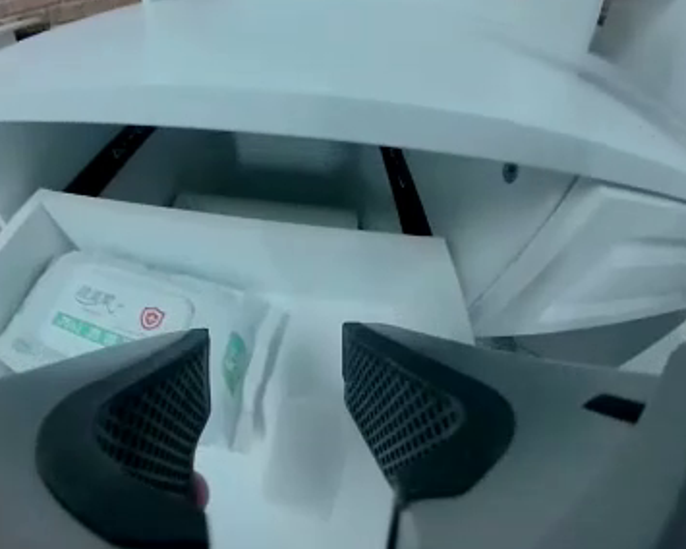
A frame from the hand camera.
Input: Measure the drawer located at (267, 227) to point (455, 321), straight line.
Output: 15.1 centimeters.
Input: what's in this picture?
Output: A two-jawed gripper with dark textured pads is over an open white drawer that holds a white packet with green and red printing.
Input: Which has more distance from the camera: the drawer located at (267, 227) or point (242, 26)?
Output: The drawer located at (267, 227).
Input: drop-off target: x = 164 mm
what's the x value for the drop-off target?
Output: 164 mm
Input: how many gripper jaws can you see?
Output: two
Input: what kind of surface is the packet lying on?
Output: It's lying on the smooth white bottom of an open drawer.
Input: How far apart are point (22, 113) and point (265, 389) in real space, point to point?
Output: 23.7 centimeters.
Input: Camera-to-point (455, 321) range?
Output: 20.9 centimeters.
